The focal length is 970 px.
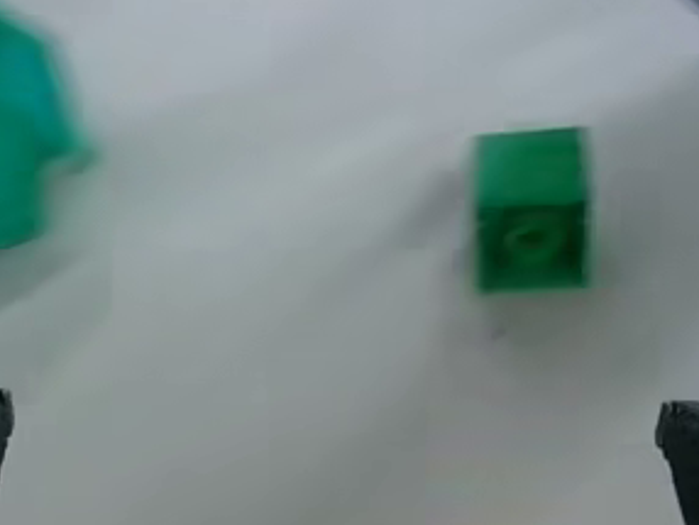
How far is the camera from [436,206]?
1.080ft

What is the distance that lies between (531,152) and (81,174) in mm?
193

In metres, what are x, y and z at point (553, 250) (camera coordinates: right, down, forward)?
(0.057, -0.003, 0.278)

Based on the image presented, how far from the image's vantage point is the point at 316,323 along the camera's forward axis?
286mm

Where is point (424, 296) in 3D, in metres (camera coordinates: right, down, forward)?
(0.022, 0.010, 0.289)

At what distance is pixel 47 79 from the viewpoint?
0.41 m

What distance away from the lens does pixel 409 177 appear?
350mm

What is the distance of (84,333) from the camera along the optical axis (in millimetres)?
303

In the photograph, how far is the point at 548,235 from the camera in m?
0.28

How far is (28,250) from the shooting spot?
0.35 metres

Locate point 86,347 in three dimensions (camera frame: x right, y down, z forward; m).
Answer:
(-0.082, 0.027, 0.295)

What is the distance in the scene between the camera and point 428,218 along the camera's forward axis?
324 millimetres

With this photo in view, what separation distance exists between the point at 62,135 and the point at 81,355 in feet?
0.28

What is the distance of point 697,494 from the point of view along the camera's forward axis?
9.8 centimetres
